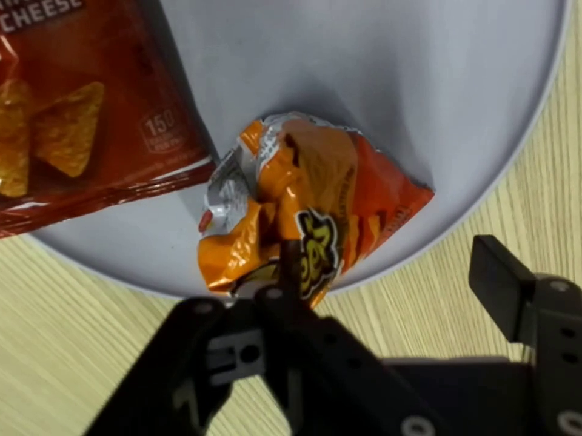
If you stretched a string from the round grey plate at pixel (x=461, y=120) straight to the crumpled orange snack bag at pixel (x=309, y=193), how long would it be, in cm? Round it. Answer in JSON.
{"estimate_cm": 9}
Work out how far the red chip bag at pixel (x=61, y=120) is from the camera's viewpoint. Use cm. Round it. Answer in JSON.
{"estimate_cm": 16}
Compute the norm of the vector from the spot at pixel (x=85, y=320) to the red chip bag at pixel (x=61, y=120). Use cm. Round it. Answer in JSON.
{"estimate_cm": 17}
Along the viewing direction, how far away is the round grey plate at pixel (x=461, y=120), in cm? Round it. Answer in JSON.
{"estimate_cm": 20}
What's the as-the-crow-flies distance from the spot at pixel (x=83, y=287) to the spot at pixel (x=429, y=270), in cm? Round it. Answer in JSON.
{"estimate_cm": 21}
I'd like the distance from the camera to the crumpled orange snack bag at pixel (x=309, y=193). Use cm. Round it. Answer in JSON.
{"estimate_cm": 16}
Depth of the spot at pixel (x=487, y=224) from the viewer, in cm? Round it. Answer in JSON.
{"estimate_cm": 24}
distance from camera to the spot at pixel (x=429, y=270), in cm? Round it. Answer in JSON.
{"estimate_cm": 26}
